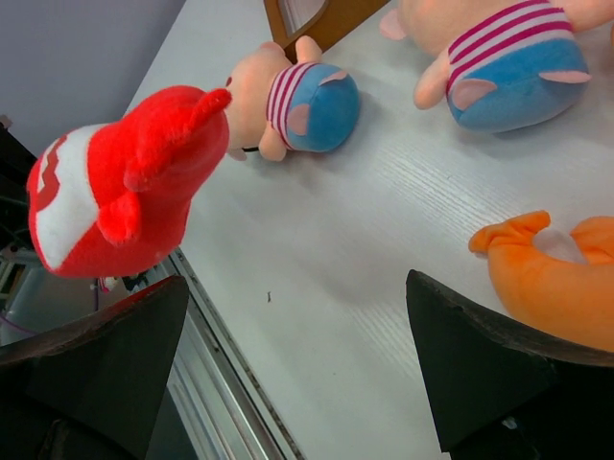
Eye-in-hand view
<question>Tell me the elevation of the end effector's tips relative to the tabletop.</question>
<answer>~0.204 metres</answer>
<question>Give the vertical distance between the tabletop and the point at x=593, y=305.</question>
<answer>~0.065 metres</answer>
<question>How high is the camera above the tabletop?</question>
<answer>~0.321 metres</answer>
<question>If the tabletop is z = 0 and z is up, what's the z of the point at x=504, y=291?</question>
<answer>~0.035 metres</answer>
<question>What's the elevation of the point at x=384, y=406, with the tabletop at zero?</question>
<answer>~0.000 metres</answer>
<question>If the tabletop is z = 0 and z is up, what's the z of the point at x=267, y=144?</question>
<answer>~0.066 metres</answer>
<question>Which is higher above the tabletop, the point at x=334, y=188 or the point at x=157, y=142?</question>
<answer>the point at x=157, y=142</answer>
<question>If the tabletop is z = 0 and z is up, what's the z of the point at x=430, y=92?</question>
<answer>~0.066 metres</answer>
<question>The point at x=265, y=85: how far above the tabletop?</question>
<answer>~0.082 metres</answer>
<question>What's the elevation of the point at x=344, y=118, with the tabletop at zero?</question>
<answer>~0.034 metres</answer>
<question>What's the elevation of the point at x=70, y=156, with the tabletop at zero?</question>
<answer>~0.241 metres</answer>
